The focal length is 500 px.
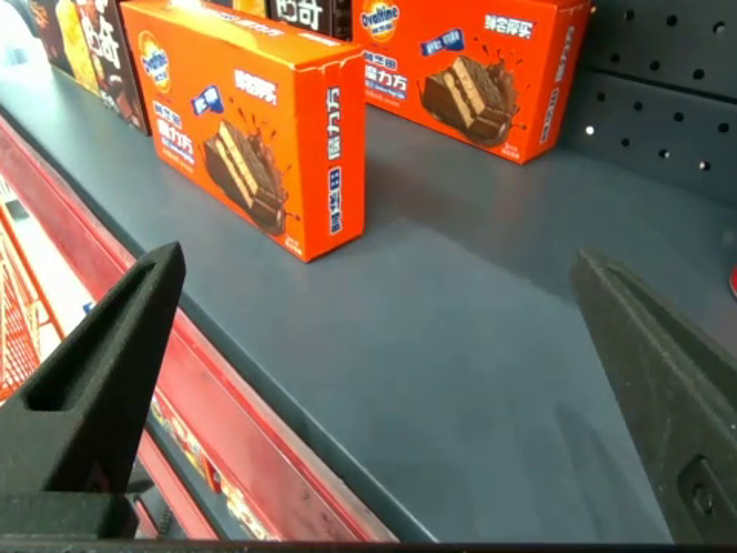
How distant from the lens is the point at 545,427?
0.650 feet

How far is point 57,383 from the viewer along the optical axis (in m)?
0.08

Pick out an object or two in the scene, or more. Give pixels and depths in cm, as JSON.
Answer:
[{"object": "orange wafer boxes", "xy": [261, 131], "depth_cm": 23.0}, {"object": "grey shelf", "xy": [470, 415], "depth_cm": 20.0}]

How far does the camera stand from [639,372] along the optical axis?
99 millimetres

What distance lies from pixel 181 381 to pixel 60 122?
0.28 meters

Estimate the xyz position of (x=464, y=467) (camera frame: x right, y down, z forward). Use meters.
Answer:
(0.034, 0.068, 0.182)

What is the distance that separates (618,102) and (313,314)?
25.6 cm

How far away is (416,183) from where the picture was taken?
330 mm

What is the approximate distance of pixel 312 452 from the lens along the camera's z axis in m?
0.18

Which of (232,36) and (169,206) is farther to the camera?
(169,206)

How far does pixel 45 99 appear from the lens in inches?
16.72

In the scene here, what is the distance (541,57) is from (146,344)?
0.29m

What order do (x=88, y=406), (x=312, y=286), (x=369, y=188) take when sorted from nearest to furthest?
(x=88, y=406), (x=312, y=286), (x=369, y=188)

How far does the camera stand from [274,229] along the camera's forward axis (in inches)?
10.47

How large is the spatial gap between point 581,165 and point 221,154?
24.3 cm

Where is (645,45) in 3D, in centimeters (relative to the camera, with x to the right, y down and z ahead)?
(17.1, -14.3, 32.1)

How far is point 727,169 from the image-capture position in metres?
0.32

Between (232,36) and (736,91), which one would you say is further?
(736,91)
